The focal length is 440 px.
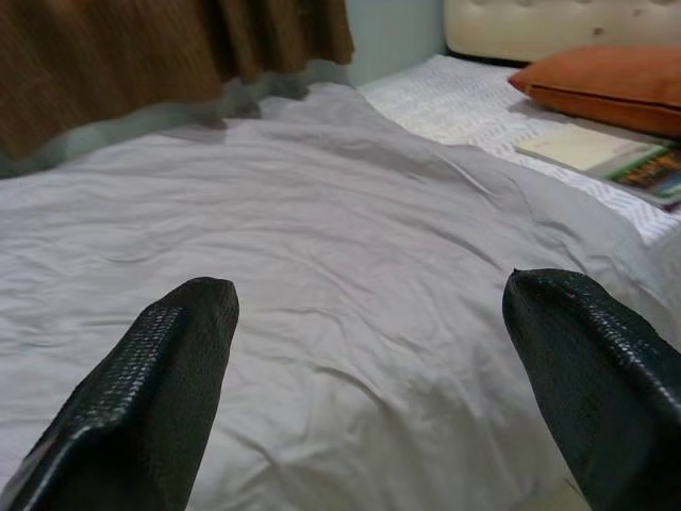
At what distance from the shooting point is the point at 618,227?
0.55 meters

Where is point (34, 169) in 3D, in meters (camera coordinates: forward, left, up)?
(0.983, 0.718, 0.197)

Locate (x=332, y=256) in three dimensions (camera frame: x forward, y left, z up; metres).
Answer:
(0.576, 0.014, -0.002)

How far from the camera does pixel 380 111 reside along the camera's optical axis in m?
1.06

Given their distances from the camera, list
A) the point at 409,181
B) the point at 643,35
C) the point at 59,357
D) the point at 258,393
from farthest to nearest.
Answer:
the point at 643,35
the point at 409,181
the point at 59,357
the point at 258,393

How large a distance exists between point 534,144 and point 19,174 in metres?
1.11

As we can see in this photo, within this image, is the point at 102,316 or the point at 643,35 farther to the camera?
the point at 643,35

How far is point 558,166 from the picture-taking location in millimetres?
720

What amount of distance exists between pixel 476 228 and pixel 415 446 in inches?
11.14

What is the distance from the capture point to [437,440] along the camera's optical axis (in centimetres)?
43.7

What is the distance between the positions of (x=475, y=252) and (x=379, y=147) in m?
0.34

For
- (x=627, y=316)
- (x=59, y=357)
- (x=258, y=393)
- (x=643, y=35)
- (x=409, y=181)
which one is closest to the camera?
(x=627, y=316)

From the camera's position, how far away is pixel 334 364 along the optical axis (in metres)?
0.44

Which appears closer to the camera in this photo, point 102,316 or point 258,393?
point 258,393

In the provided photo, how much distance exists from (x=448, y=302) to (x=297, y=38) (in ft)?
2.76

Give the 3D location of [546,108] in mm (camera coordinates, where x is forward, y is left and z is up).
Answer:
(906, -437, 314)

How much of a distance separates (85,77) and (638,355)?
44.78 inches

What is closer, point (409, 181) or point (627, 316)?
point (627, 316)

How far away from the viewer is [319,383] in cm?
42.9

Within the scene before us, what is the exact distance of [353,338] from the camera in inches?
18.18

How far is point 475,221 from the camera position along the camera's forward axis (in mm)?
572

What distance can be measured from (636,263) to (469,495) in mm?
347

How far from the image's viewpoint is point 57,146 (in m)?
0.99
